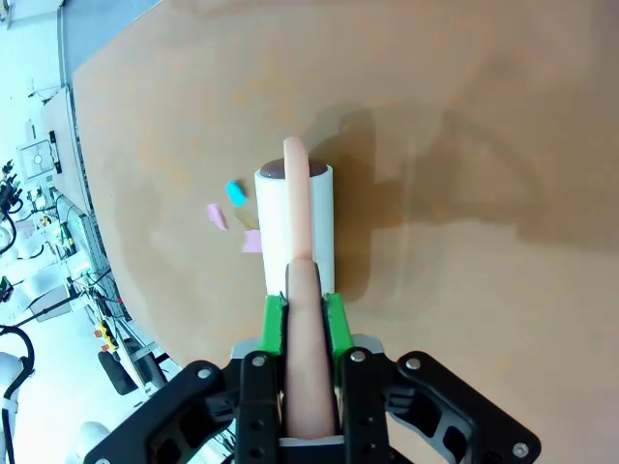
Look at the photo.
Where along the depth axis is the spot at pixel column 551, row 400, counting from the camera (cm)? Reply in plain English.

16.1 centimeters from the camera.

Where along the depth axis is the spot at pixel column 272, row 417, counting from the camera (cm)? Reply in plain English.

8.5 centimeters from the camera.

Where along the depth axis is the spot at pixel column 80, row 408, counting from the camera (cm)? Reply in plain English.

280.3 centimeters from the camera.

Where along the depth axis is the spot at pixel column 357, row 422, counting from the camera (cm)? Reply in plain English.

8.1 centimeters from the camera.

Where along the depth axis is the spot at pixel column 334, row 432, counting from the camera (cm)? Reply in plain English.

9.5 centimeters from the camera.

